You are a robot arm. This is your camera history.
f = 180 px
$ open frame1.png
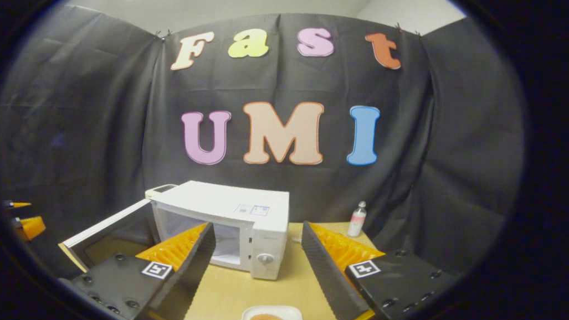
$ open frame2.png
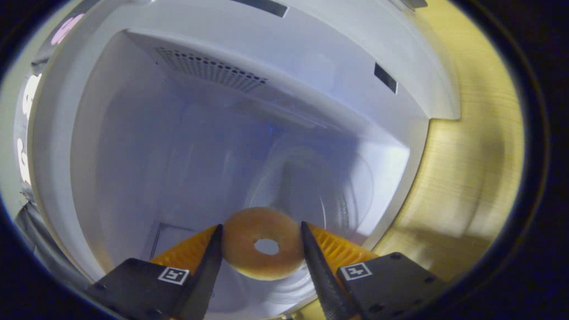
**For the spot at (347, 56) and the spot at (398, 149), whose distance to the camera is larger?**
spot at (398, 149)

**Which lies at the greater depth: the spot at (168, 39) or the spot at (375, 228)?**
spot at (375, 228)

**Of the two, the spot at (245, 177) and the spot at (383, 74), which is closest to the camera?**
spot at (383, 74)

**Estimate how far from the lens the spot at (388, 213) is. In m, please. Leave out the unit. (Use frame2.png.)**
0.11

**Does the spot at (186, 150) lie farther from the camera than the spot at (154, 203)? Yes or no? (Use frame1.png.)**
yes

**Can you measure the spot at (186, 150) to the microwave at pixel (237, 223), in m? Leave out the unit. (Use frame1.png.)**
0.64

